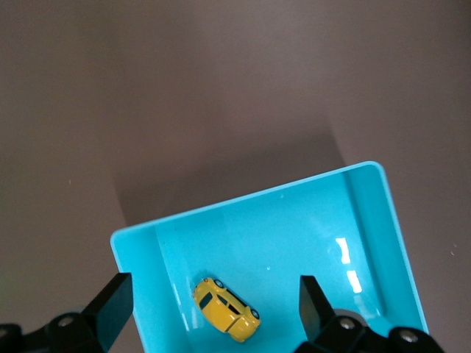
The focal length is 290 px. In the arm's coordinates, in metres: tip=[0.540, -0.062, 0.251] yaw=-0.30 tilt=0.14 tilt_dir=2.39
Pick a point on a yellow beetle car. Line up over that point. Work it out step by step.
Yellow beetle car: pixel (226, 309)
Spot straight below the gripper: (250, 207)
Error right in the picture ≈ -0.032 m
Error up in the picture ≈ -0.139 m
Picture right, in the arm's axes = (cos(yaw), sin(yaw)) = (cos(-0.30), sin(-0.30)) = (0.955, -0.296)
Picture up, in the arm's axes = (-sin(yaw), cos(yaw)) = (0.296, 0.955)
Move = error right * picture right + error up * picture up = -0.032 * (0.955, -0.296) + (-0.139) * (0.296, 0.955) = (-0.072, -0.123) m
New position = tip + move = (0.540, -0.062) + (-0.072, -0.123) = (0.468, -0.185) m
Length of the move = sqrt((-0.072)^2 + (-0.123)^2) = 0.143 m
Lined up before moving (within 0.02 m)? 0.143 >= 0.02, so no
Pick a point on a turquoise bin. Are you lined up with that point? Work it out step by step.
Turquoise bin: pixel (294, 235)
Spot straight below the gripper: (250, 207)
Error right in the picture ≈ 0.065 m
Error up in the picture ≈ -0.043 m
Picture right, in the arm's axes = (cos(yaw), sin(yaw)) = (cos(-0.30), sin(-0.30)) = (0.955, -0.296)
Picture up, in the arm's axes = (-sin(yaw), cos(yaw)) = (0.296, 0.955)
Move = error right * picture right + error up * picture up = 0.065 * (0.955, -0.296) + (-0.043) * (0.296, 0.955) = (0.049, -0.060) m
New position = tip + move = (0.540, -0.062) + (0.049, -0.060) = (0.589, -0.122) m
Length of the move = sqrt(0.049^2 + (-0.060)^2) = 0.077 m
Lined up (within 0.02 m)? 0.077 >= 0.02, so no
